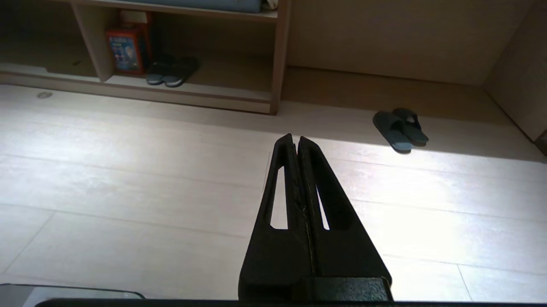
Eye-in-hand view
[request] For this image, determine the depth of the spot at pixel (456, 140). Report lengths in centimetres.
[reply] 123.7
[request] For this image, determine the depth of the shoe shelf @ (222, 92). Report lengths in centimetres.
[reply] 127.6
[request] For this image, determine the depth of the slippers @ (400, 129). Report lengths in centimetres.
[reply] 122.4
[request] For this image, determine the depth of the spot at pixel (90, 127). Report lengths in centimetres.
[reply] 114.0
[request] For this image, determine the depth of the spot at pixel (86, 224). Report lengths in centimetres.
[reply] 81.5
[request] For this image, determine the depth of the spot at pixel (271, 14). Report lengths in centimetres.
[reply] 103.2
